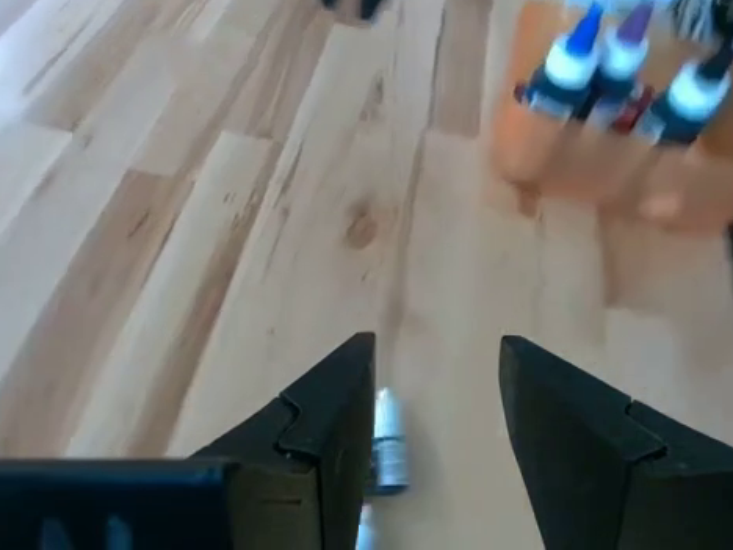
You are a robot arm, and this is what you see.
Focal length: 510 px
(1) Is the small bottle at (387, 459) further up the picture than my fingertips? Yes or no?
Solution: No.
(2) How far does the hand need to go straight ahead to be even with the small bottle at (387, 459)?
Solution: 91mm forward.
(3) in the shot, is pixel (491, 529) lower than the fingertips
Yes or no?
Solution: Yes.
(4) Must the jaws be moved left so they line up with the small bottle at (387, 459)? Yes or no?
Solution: Yes.
